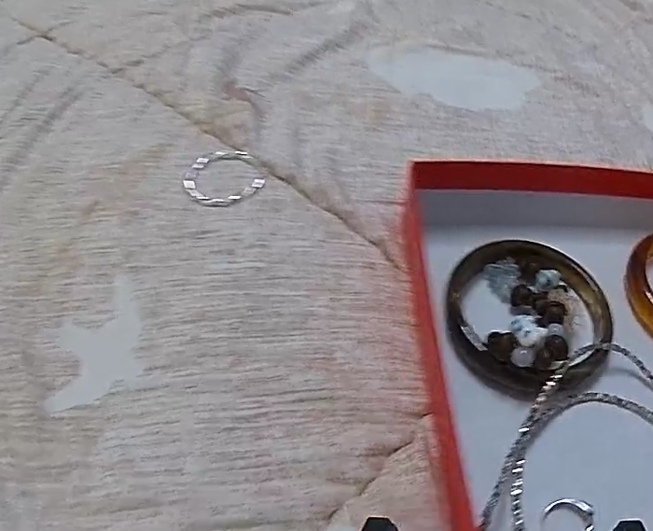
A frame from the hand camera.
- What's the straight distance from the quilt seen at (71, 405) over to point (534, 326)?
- 7.4 inches
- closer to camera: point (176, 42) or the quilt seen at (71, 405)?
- the quilt seen at (71, 405)
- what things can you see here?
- there's a red-edged box with a dark bangle, some beads, a silver chain and other jewelry in it, plus a silvery ring-shaped piece lying on a quilted cover.
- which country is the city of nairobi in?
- nairobi is in kenya.
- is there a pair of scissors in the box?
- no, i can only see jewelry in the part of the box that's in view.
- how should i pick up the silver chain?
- lift it slowly so it doesn't snag
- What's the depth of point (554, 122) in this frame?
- 13.0 inches
